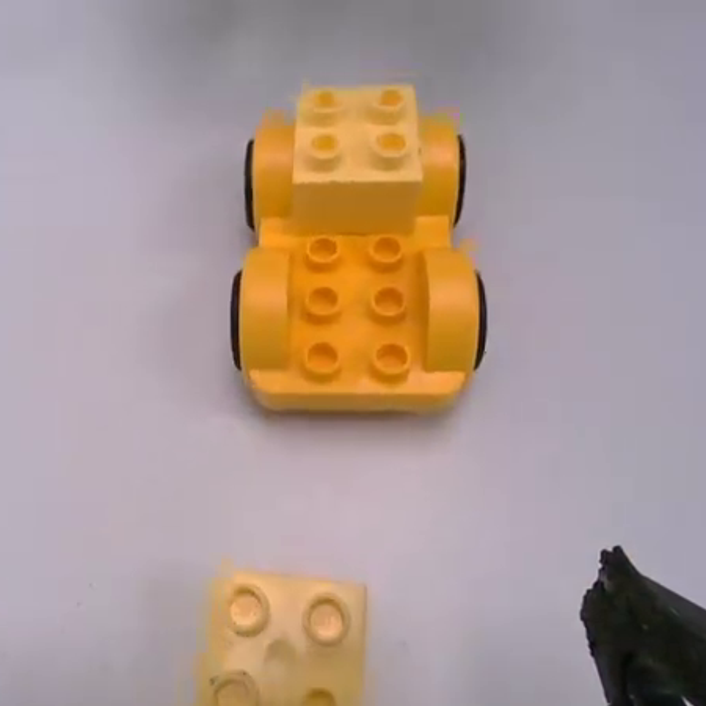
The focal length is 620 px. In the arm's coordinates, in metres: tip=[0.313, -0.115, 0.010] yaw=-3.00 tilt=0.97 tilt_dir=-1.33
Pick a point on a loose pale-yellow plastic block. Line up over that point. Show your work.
Loose pale-yellow plastic block: at (284, 670)
Spot straight below the gripper: (294, 628)
Gap right in the image: about -0.002 m
Gap up in the image: about -0.008 m
Image right, in the arm's axes = (cos(yaw), sin(yaw)) = (cos(-3.00), sin(-3.00)) = (-0.990, -0.141)
Image up, in the arm's axes = (-sin(yaw), cos(yaw)) = (0.141, -0.990)
Move = gap right * image right + gap up * image up = -0.002 * (-0.990, -0.141) + (-0.008) * (0.141, -0.990) = (0.001, 0.008) m
Target = tip + move = (0.313, -0.115) + (0.001, 0.008) = (0.314, -0.107) m
Length of the move = sqrt(0.001^2 + 0.008^2) = 0.008 m
Lined up to begin with (within 0.02 m)? 0.008 < 0.02, so yes
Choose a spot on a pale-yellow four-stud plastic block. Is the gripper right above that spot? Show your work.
Pale-yellow four-stud plastic block: at (355, 201)
Spot straight below the gripper: (294, 628)
Gap right in the image: about 0.019 m
Gap up in the image: about 0.097 m
Image right, in the arm's axes = (cos(yaw), sin(yaw)) = (cos(-3.00), sin(-3.00)) = (-0.990, -0.141)
Image up, in the arm's axes = (-sin(yaw), cos(yaw)) = (0.141, -0.990)
Move = gap right * image right + gap up * image up = 0.019 * (-0.990, -0.141) + 0.097 * (0.141, -0.990) = (-0.005, -0.099) m
Target = tip + move = (0.313, -0.115) + (-0.005, -0.099) = (0.308, -0.214) m
Length of the move = sqrt((-0.005)^2 + (-0.099)^2) = 0.099 m
Lined up (within 0.02 m)? 0.099 >= 0.02, so no
